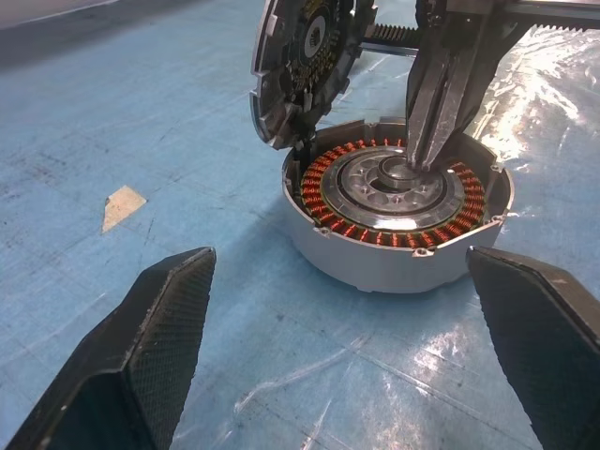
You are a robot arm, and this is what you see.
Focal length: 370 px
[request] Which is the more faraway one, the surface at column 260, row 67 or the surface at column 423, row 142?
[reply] surface at column 423, row 142
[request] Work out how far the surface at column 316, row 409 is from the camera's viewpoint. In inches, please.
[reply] 4.8
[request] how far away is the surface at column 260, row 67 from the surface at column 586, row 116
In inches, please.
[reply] 9.6
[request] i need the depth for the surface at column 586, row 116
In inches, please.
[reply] 9.8
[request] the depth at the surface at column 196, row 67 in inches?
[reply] 14.0
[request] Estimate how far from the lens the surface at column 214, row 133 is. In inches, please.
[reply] 10.1
